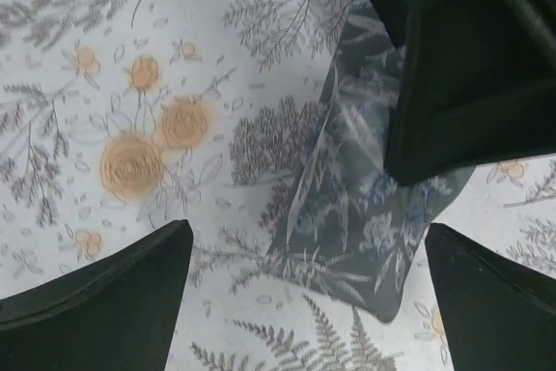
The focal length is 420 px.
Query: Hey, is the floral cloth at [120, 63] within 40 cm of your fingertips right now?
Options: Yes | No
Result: Yes
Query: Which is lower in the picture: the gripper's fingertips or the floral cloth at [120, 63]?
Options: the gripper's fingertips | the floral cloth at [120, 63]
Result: the gripper's fingertips
